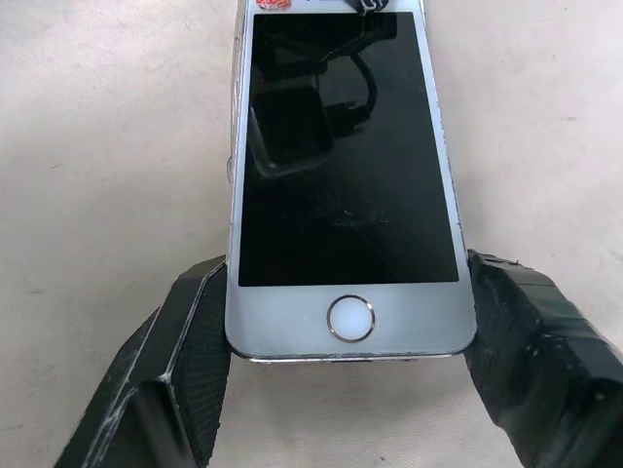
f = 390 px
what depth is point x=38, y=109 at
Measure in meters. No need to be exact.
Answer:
approx. 0.12 meters
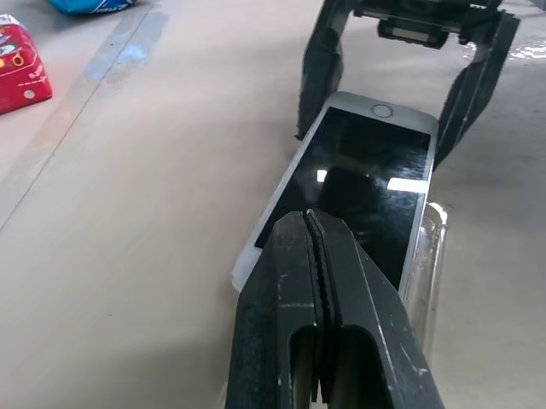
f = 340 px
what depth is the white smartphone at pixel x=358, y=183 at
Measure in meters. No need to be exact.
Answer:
approx. 0.14 meters
